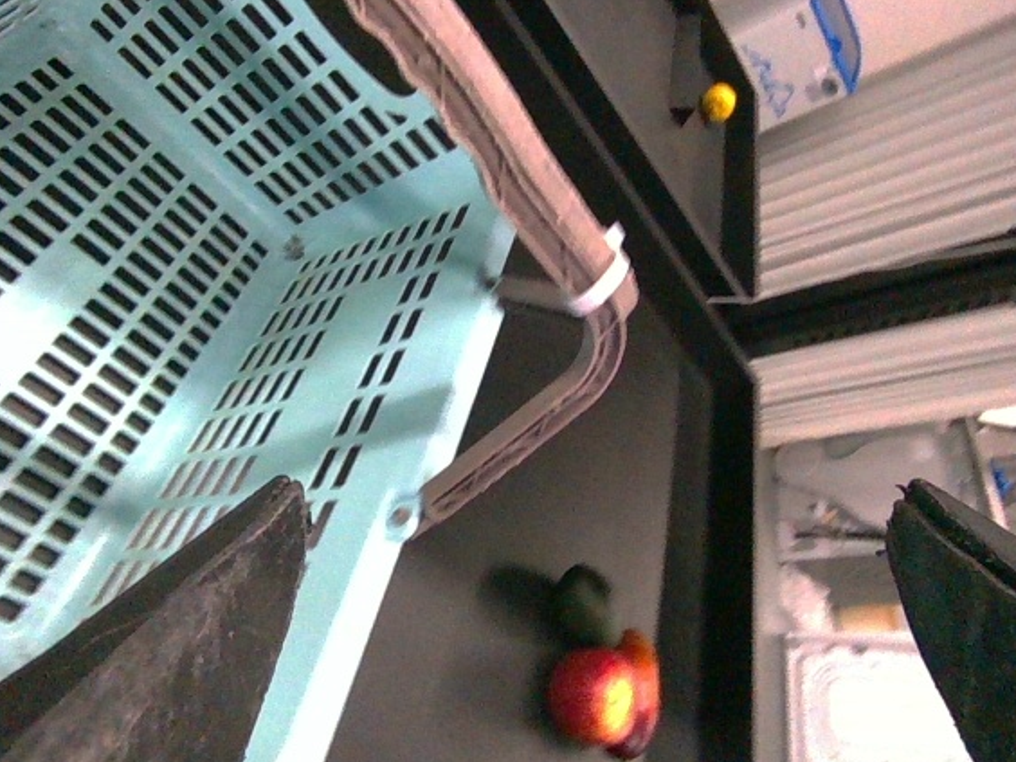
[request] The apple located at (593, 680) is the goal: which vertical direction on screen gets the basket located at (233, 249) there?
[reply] Down.
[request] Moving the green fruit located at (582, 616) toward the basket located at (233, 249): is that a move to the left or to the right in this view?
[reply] Left.
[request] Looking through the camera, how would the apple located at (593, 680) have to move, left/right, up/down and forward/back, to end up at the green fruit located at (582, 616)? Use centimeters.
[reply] Left: 0.6 centimetres, up: 3.9 centimetres, forward: 4.1 centimetres.
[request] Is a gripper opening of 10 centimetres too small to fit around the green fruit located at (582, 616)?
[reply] No.
